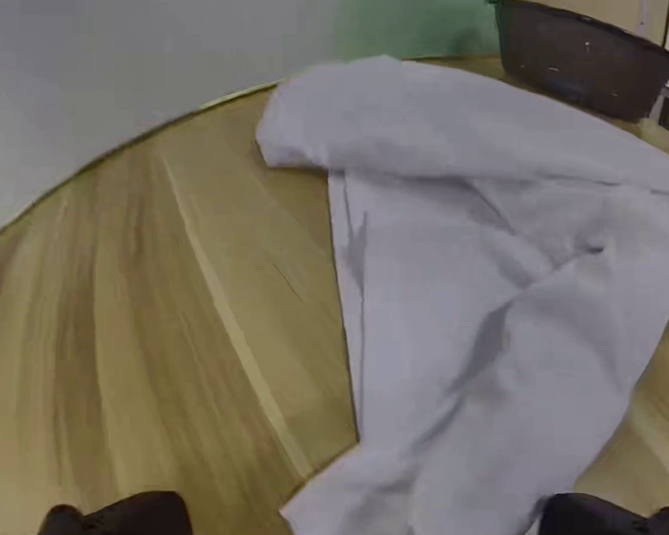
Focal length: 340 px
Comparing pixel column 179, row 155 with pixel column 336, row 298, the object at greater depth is pixel column 179, row 155.
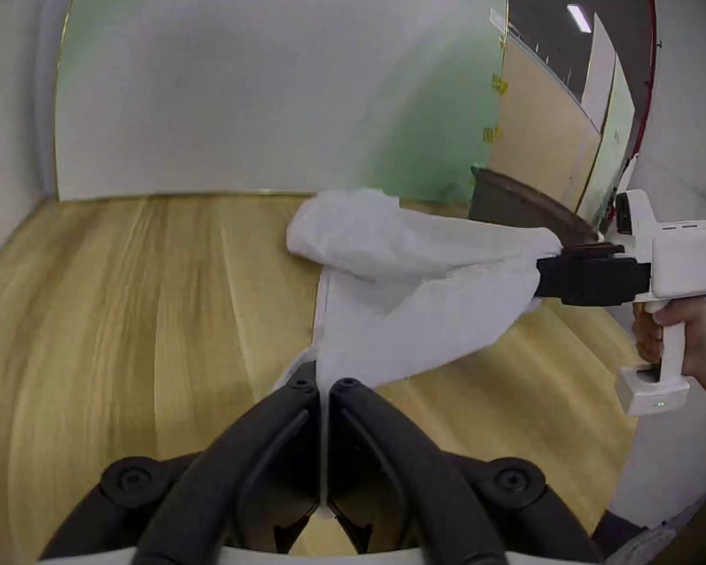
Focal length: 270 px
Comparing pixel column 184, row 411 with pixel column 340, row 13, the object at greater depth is pixel column 340, row 13.
